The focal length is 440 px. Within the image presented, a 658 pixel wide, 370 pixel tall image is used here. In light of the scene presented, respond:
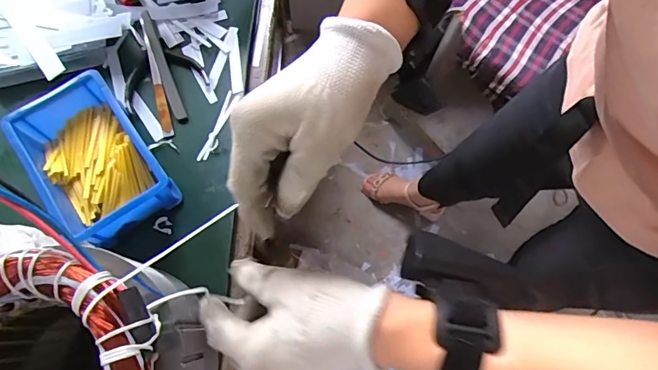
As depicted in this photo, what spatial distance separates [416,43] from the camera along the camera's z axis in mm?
278

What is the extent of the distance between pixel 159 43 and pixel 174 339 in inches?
13.23

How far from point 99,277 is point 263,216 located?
9.2 cm

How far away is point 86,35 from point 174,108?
11.8cm

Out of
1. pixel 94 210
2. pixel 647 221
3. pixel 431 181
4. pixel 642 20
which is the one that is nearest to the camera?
pixel 642 20

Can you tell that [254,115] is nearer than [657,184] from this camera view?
Yes

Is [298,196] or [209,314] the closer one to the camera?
[298,196]

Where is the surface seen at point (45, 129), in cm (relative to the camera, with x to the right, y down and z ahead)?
(-27.7, -5.4, 43.3)

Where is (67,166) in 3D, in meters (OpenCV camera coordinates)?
(-0.239, -0.017, 0.405)

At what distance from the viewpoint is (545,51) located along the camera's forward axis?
32.19 inches

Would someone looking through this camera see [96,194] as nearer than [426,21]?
No

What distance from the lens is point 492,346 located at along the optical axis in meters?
0.232

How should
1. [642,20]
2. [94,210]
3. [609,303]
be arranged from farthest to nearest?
[609,303], [94,210], [642,20]

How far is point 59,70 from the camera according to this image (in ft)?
1.497

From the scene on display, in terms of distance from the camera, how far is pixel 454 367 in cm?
23.4

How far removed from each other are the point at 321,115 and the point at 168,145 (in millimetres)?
271

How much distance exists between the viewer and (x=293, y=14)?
1.459m

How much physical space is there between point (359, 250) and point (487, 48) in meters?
0.627

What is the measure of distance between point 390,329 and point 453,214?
1.053 meters

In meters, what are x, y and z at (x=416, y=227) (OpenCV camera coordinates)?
(0.249, 0.120, 1.271)

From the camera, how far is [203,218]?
431 mm

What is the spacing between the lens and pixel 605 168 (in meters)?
0.377

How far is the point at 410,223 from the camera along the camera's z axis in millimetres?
1256
